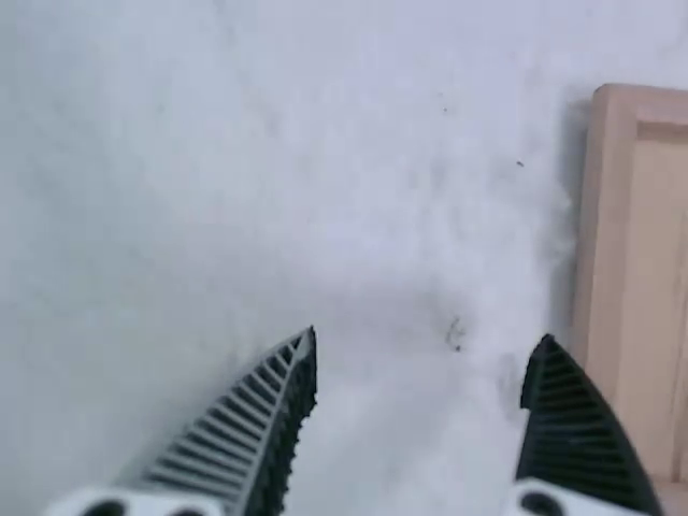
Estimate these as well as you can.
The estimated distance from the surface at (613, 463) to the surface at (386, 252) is 75 mm.
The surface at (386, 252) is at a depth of 140 mm.
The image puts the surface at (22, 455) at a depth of 137 mm.
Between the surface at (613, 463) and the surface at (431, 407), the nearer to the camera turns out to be the surface at (613, 463).
